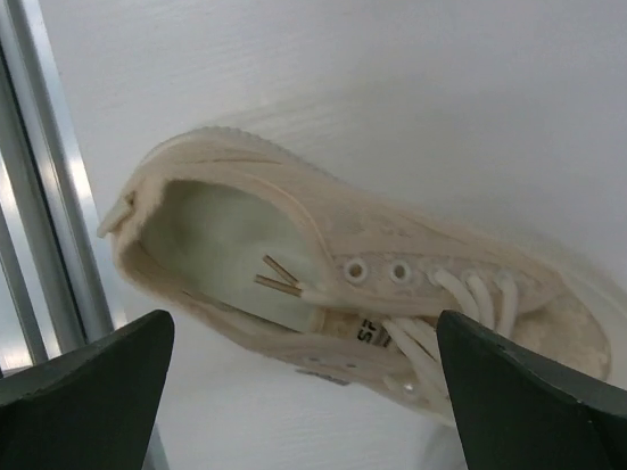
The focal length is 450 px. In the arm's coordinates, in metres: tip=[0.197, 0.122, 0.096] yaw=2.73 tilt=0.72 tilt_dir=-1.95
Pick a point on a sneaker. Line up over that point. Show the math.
Sneaker: at (327, 278)
Going straight down, the gripper lands at: (305, 311)
Offset right in the picture ≈ 0.007 m
Offset up in the picture ≈ 0.014 m
Picture right, in the arm's axes = (cos(yaw), sin(yaw)) = (cos(2.73), sin(2.73)) = (-0.916, 0.400)
Picture up, in the arm's axes = (-sin(yaw), cos(yaw)) = (-0.400, -0.916)
Move = offset right × picture right + offset up × picture up = 0.007 × (-0.916, 0.400) + 0.014 × (-0.400, -0.916) = (-0.012, -0.010) m
Goal = tip + move = (0.197, 0.122) + (-0.012, -0.010) = (0.185, 0.112) m
Distance to move = √((-0.012)² + (-0.010)²) = 0.016 m
Lined up before the move (within 0.02 m)? 0.016 < 0.02, so yes
